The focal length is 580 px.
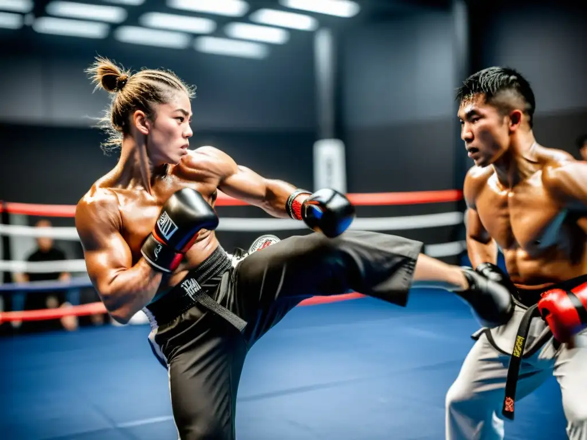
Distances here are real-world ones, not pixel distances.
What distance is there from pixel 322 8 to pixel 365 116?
1413 millimetres

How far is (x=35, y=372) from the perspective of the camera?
3.70 m

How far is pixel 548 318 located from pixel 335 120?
5.98 meters

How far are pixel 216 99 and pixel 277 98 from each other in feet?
2.74

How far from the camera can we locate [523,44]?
20.6ft

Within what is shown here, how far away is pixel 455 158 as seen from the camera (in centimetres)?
677

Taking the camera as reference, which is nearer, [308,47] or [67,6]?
[67,6]

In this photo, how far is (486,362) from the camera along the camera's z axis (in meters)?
1.92

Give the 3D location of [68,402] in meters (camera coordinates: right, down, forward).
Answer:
(-1.20, 0.97, 3.09)

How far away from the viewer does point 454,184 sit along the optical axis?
6801mm

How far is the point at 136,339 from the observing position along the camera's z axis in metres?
4.56

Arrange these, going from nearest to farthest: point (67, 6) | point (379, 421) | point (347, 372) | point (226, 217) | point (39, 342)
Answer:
point (379, 421) < point (347, 372) < point (39, 342) < point (67, 6) < point (226, 217)

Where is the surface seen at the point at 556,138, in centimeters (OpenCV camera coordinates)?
(272, -84, 601)

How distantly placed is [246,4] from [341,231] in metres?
5.83

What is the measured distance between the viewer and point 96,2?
5945 millimetres

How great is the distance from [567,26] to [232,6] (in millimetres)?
3634

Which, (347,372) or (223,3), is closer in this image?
(347,372)

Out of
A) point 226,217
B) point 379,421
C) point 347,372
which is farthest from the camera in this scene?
point 226,217

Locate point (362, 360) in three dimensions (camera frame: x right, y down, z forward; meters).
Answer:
(0.45, 0.92, 3.78)

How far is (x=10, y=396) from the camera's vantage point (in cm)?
321

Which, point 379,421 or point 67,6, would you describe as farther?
point 67,6

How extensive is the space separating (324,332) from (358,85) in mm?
3865

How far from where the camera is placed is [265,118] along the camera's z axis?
7207 mm
